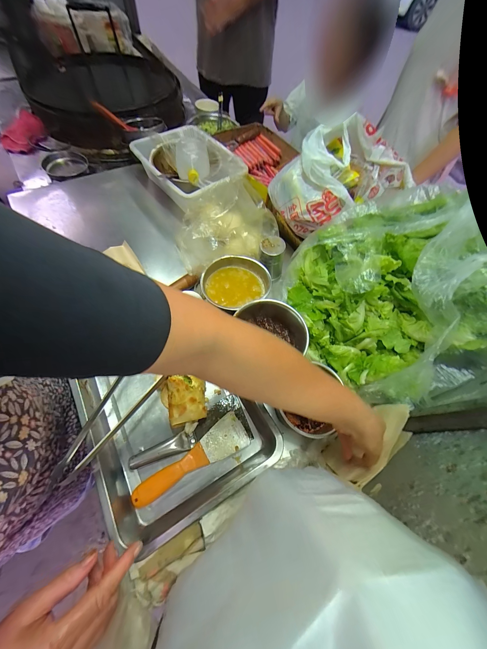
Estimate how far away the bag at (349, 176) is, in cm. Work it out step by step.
Edges: (272, 209), (393, 151)
Actual size ≈ 32.4 cm
Apparent size = √((393 − 272)² + (209 − 151)²) = 134 px
Focal length ≈ 230 px
Depth = focal length × actual size / apparent size = 230 × 32.4 / 134 = 55.6 cm
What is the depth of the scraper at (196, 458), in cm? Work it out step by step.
Edges: (131, 494), (243, 426)
Actual size ≈ 23.0 cm
Apparent size = √((243 − 131)² + (494 − 426)²) = 131 px
Depth = focal length × actual size / apparent size = 230 × 23.0 / 131 = 40.4 cm
